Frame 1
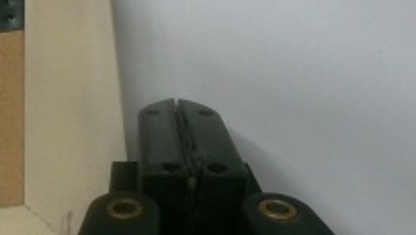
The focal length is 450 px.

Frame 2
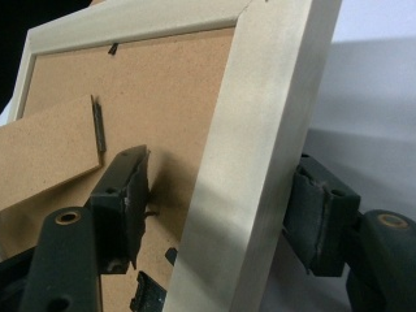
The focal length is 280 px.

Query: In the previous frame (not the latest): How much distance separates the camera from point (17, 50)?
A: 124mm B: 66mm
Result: A
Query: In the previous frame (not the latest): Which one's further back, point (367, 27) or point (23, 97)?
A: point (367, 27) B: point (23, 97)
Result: A
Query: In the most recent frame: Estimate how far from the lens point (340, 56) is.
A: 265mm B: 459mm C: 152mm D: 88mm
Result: C
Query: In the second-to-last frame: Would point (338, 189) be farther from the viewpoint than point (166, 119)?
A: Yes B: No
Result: A
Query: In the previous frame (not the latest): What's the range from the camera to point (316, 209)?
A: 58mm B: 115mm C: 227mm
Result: B
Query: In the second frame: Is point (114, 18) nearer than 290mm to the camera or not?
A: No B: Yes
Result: B
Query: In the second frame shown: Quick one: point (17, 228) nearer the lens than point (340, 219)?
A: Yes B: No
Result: B
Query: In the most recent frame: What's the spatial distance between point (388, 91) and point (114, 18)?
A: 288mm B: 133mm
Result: B
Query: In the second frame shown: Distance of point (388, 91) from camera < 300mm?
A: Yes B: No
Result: A
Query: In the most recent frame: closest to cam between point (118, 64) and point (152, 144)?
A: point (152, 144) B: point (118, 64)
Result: A
